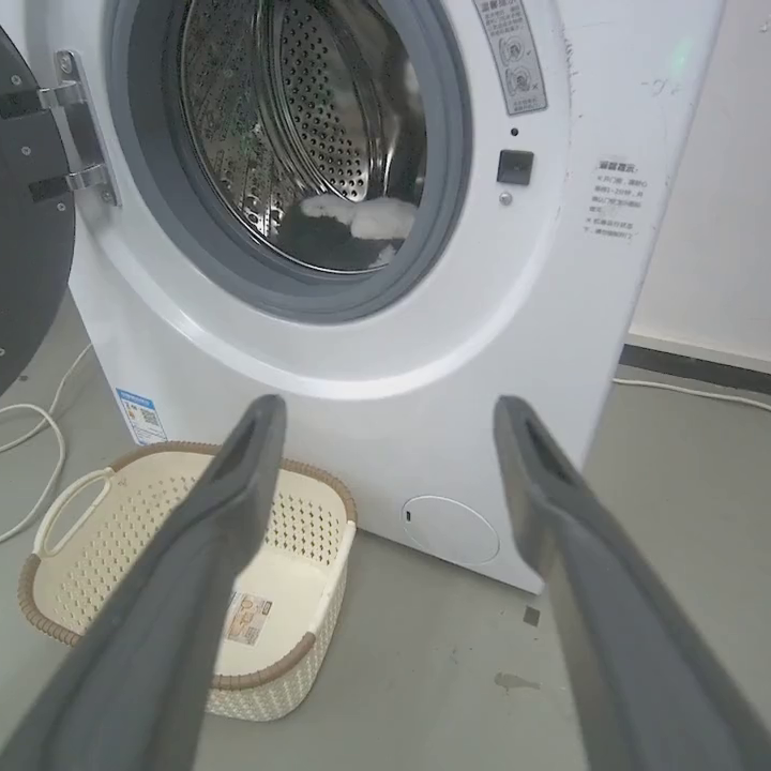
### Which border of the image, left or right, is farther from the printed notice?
left

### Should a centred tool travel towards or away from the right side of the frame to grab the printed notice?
towards

